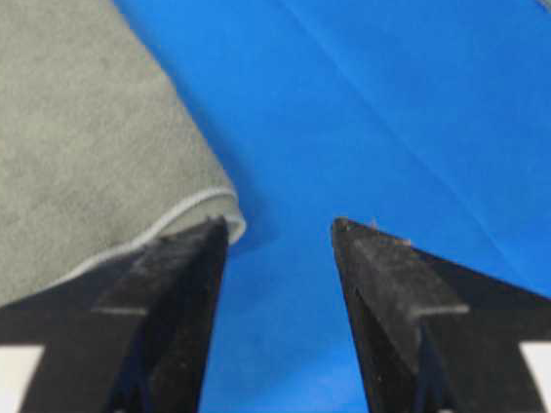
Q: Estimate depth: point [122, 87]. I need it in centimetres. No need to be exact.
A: About 38cm from the camera.
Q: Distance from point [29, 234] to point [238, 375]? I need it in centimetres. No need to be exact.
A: roughly 14cm
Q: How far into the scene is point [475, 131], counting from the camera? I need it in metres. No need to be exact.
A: I'd estimate 0.38m.
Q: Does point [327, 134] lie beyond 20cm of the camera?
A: Yes.
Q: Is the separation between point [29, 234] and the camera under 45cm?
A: Yes.
